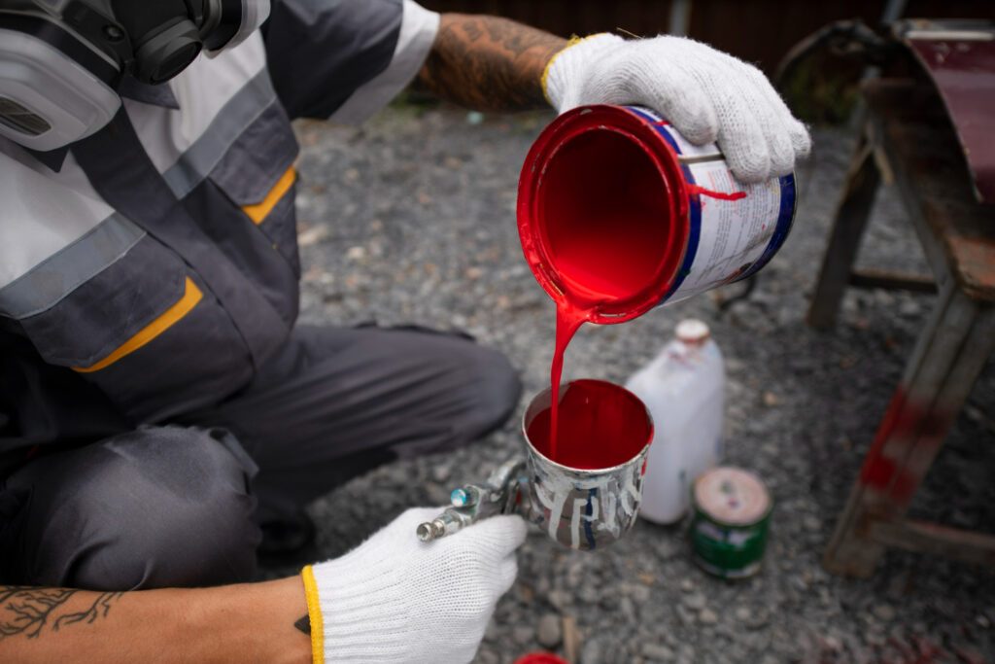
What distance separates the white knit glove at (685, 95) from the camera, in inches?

About 24.9 inches

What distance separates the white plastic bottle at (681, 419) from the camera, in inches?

About 40.7 inches

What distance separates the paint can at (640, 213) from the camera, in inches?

About 28.7 inches

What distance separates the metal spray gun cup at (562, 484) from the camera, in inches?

About 27.5 inches

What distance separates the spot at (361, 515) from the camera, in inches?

About 44.5 inches

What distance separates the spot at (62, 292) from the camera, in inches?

About 29.9 inches

